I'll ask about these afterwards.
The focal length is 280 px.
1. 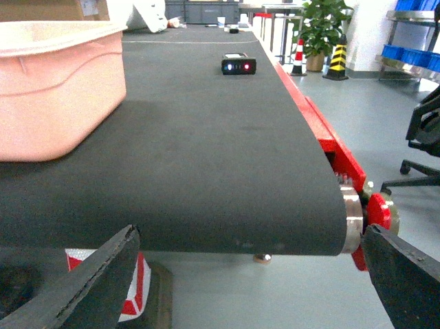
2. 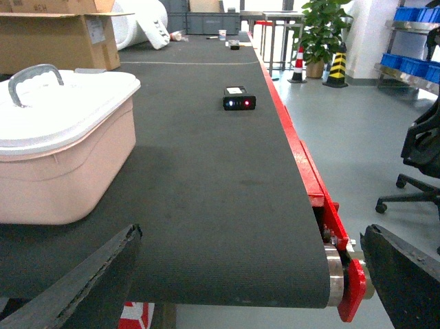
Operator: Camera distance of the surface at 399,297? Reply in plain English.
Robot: Estimated at 80 millimetres.
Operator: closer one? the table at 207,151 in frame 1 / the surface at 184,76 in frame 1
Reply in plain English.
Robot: The table at 207,151 in frame 1 is closer to the camera.
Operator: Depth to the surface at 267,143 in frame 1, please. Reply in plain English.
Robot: It's 416 millimetres away.
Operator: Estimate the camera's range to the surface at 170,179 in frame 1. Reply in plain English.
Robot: It's 336 millimetres away.
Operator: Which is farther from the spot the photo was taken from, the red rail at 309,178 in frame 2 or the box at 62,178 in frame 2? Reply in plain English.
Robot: The red rail is further.
